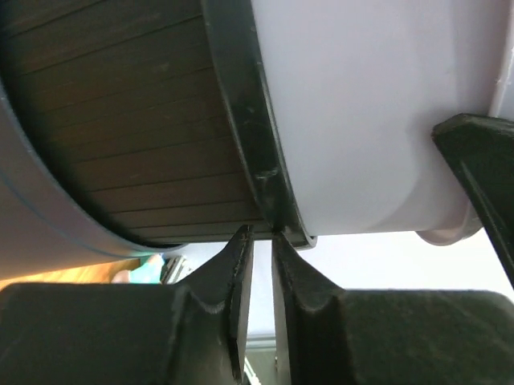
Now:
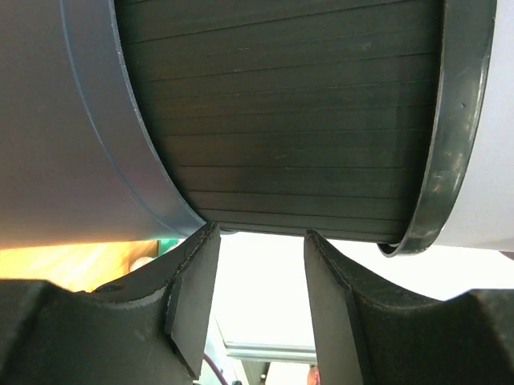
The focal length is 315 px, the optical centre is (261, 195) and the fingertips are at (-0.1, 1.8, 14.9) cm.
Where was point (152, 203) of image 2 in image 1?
[76, 234]
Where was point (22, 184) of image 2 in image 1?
out of view
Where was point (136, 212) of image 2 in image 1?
[69, 244]
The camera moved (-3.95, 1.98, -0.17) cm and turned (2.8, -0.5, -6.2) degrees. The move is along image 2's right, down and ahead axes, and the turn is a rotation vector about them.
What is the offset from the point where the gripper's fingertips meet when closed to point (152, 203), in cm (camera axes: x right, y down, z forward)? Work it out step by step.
Match in image 1: (76, 234)
Lens distortion: small
With the camera's turn undone = (76, 234) rotated by (-2.8, 0.5, 6.2) degrees = (75, 229)
Disparity in x = 75 − 152 = -77 px
Pixels from centre = 75 − 261 = -186 px
Depth = (focal length × move right − pixels from centre × move ahead) ÷ disparity = (315 × (-3.95) − (-186) × (-0.17)) ÷ (-77) = (-1244.25 − 31.62) ÷ (-77) = -1275.87 ÷ (-77) = 16.6 cm
Right of the camera = (x − centre x) × depth ÷ focal length = (152 − 261) × 16.6 ÷ 315 = -5.7 cm
Down from the camera = (y − centre y) × depth ÷ focal length = (203 − 195) × 16.6 ÷ 315 = 0.4 cm
Offset = (right, down, depth) − fingertips = (-5.7, 0.4, 16.6) − (-0.1, 1.8, 14.9) = (-5.6, -1.4, 1.7) cm
Would the fingertips close on that exact spot? no
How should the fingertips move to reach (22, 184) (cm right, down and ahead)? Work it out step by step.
Match in image 1: out of view, so can't triangulate
Estimated depth ≈ 16.5 cm
Right of the camera ≈ -12.7 cm
Down from the camera ≈ -0.6 cm
Offset = (right, down, depth) − fingertips = (-12.7, -0.6, 16.5) − (-0.1, 1.8, 14.9) = (-12.6, -2.4, 1.6) cm
Would the fingertips close on that exact spot? no
